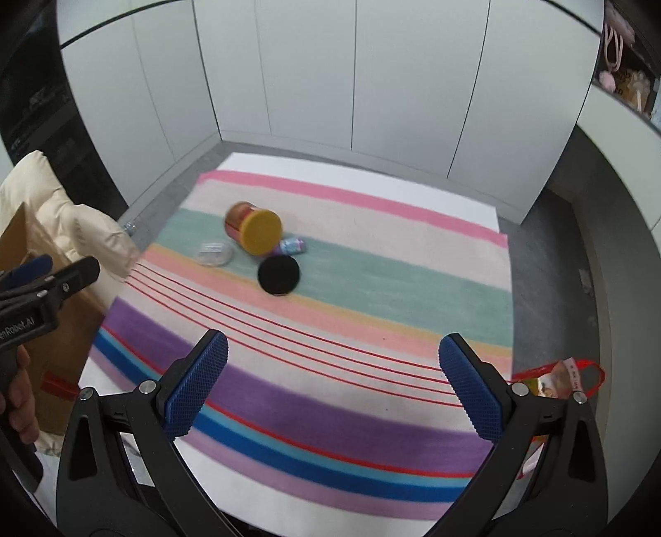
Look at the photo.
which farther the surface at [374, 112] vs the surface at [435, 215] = The surface at [374, 112].
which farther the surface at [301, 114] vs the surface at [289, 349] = The surface at [301, 114].
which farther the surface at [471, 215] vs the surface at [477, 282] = The surface at [471, 215].
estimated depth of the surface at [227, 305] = 0.289 m.
